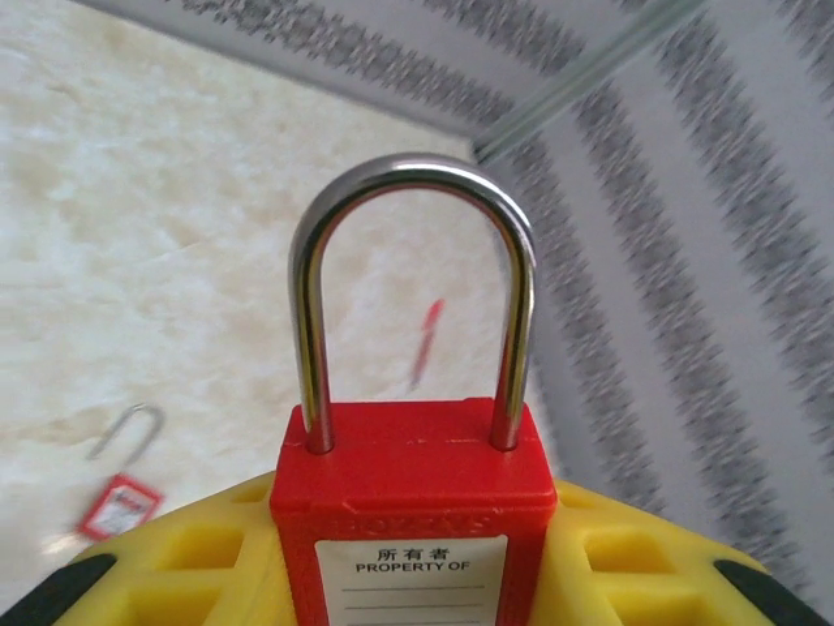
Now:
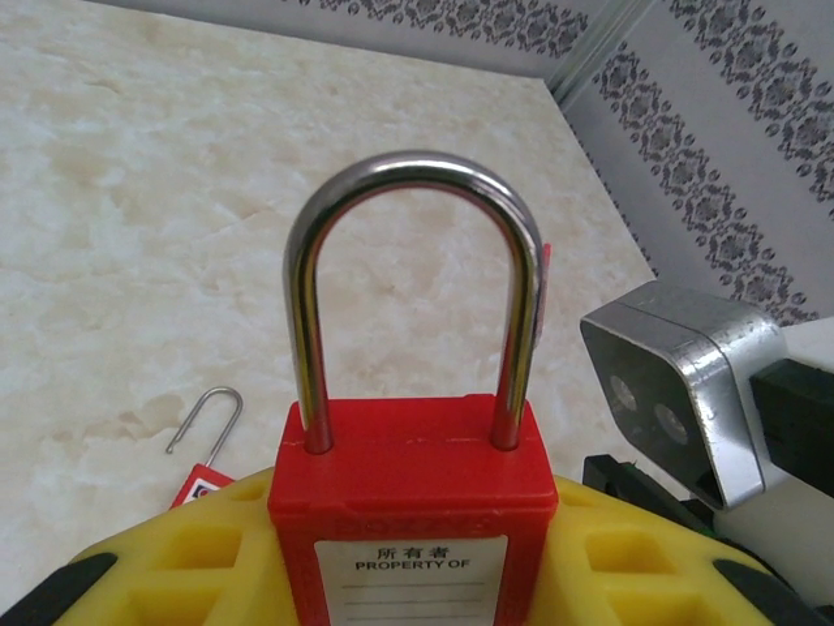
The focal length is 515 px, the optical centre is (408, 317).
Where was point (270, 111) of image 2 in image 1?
[220, 141]
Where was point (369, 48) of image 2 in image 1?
[320, 88]
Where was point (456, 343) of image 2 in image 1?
[350, 381]
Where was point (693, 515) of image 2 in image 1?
moved
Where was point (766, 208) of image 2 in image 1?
[612, 302]
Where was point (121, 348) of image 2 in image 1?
[58, 360]
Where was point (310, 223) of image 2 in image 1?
on the gripper
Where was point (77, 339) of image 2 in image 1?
[17, 348]
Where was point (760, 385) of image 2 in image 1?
moved
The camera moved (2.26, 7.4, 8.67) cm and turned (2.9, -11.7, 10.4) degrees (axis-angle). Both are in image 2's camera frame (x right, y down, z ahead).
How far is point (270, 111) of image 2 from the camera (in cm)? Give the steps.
In image 1: (220, 141)
Lens distortion: small
With the camera's turn undone = (220, 141) rotated by (-2.9, 11.7, -10.4) degrees = (310, 203)
Disparity in y = 203 - 111 = 92 px
Pixels from centre = 203 - 317 = -114 px
Depth = (focal length · move down - pixels from centre · move ahead) / disparity = (515 · 7.4 - (-114) · 8.67) / 92 = (3811 - (-988.38)) / 92 = 4799.38 / 92 = 52.2 cm
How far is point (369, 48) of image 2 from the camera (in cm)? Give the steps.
In image 1: (320, 88)
Lens distortion: small
With the camera's turn undone = (320, 88) rotated by (-2.9, 11.7, -10.4) degrees = (390, 132)
Disparity in y = 132 - 48 = 84 px
Pixels from centre = 132 - 317 = -185 px
Depth = (focal length · move down - pixels from centre · move ahead) / disparity = (515 · 7.4 - (-185) · 8.67) / 84 = (3811 - (-1603.95)) / 84 = 5414.95 / 84 = 64.5 cm
